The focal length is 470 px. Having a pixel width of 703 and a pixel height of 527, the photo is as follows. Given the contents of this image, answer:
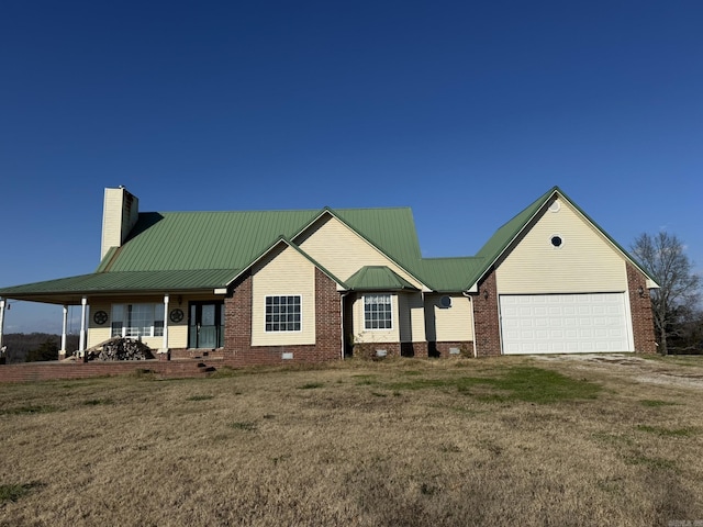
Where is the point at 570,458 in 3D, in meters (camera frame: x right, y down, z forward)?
(2.63, 2.34, 5.66)

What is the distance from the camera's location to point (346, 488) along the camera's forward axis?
4.83m

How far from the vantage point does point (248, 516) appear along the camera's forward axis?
13.8 ft

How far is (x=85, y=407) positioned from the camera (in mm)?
9703

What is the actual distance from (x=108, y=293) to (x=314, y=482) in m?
18.3

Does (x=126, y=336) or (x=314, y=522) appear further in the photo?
(x=126, y=336)

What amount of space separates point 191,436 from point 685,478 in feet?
20.4

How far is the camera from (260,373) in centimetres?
1636

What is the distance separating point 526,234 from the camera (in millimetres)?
21312

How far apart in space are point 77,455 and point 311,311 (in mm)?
13540

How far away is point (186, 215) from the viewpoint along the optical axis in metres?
27.0

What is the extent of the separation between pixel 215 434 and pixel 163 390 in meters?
5.90

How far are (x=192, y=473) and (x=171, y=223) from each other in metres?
23.0

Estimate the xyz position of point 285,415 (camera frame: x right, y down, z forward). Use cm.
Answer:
(-118, 271, 840)

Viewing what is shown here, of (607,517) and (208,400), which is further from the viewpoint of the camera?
(208,400)

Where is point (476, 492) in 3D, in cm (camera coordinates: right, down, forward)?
(123, 227, 467)

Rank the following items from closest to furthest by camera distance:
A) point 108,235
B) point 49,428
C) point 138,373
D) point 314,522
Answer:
point 314,522
point 49,428
point 138,373
point 108,235

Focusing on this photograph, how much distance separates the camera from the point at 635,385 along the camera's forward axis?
37.8ft

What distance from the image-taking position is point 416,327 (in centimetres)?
2103

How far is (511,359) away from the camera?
18.9m

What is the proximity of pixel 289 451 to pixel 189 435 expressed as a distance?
1.85 m

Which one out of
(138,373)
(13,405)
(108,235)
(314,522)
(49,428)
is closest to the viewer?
(314,522)

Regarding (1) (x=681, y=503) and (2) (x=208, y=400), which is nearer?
(1) (x=681, y=503)
